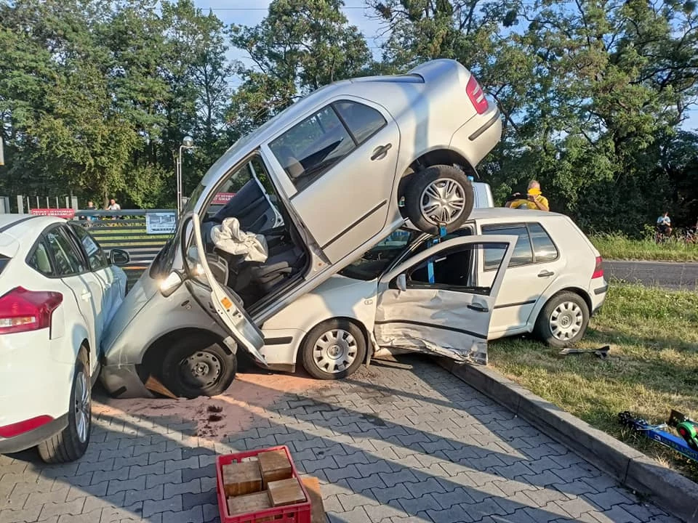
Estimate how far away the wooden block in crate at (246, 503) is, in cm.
267.4
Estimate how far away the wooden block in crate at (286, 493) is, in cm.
271.9
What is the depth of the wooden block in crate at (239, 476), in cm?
285.0
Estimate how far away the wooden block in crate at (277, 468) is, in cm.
296.1
